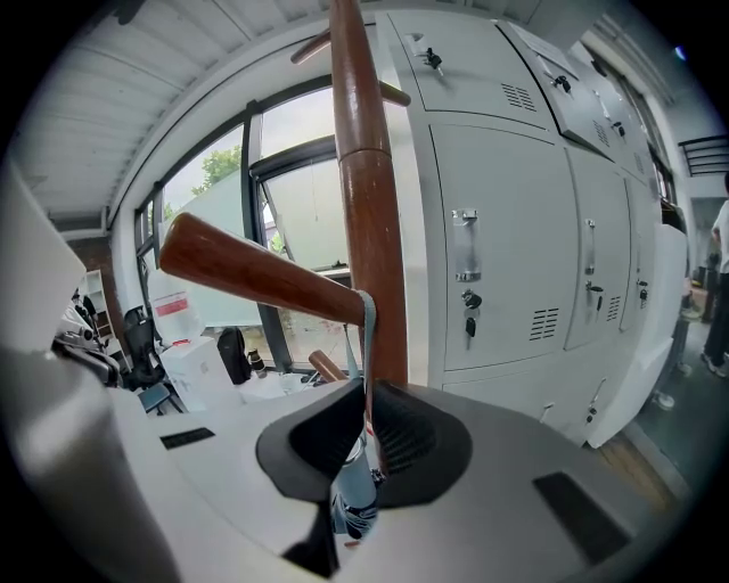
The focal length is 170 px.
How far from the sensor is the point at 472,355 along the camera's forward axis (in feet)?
0.90

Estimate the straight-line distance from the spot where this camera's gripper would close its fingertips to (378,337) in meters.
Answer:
0.03

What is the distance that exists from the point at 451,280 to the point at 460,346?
0.12 metres

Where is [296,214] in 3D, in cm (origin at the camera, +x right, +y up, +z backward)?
(-51.0, 58.1, -114.9)

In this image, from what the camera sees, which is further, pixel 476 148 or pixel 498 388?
pixel 498 388

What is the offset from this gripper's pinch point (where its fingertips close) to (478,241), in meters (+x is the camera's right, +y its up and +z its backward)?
(0.180, 0.133, -0.126)

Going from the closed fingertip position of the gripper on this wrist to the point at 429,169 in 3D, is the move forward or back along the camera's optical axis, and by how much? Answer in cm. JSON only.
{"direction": "forward", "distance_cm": 11.1}

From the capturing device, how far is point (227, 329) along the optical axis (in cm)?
125.3

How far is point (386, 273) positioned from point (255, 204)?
4.427ft

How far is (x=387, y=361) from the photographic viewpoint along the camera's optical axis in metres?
0.11

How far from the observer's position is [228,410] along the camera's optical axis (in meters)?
0.89

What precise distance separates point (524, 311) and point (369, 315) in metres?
0.32

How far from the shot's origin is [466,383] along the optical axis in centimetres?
29.0

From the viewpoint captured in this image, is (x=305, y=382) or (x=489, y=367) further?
(x=305, y=382)

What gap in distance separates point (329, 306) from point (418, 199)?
0.24 m

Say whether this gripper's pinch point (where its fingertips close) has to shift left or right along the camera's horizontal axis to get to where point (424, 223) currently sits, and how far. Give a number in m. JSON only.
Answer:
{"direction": "right", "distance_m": 0.093}

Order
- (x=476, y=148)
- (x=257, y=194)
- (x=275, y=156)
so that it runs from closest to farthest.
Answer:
(x=476, y=148)
(x=275, y=156)
(x=257, y=194)

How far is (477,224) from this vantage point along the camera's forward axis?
22.7 centimetres

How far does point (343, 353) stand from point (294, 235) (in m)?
0.99

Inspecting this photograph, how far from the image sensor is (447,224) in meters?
0.23

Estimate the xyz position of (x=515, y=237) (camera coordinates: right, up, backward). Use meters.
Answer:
(0.241, 0.092, -0.221)

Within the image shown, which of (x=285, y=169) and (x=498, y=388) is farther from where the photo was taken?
(x=285, y=169)

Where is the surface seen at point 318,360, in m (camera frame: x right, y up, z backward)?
(-0.048, -0.067, -0.164)

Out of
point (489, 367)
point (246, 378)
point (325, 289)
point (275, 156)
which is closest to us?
point (325, 289)

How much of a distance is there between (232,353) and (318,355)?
4.930 ft

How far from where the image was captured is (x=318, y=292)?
0.274 ft

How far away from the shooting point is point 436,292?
258 mm
